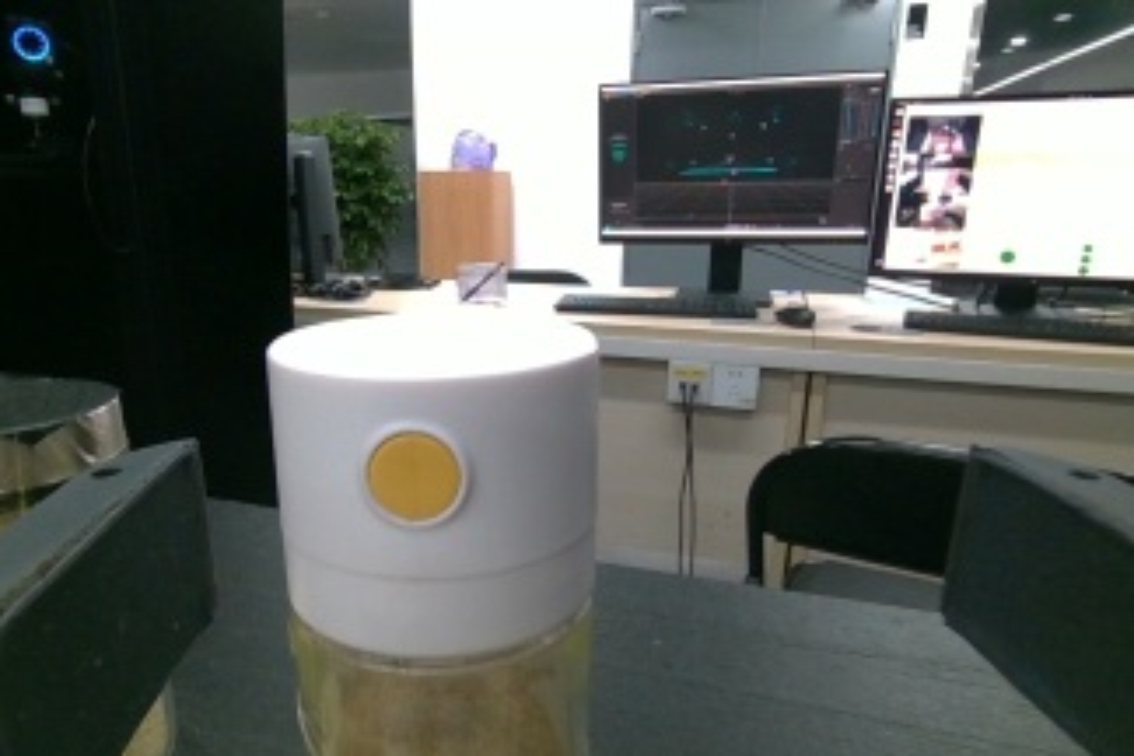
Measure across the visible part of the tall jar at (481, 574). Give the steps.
True size ≈ 5.3 cm
Opposite edges: (288, 574), (593, 574)
Size in pixels = 593 − 288 = 305 px
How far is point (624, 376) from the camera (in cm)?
151.3
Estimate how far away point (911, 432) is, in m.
1.375
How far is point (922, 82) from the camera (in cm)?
379.9
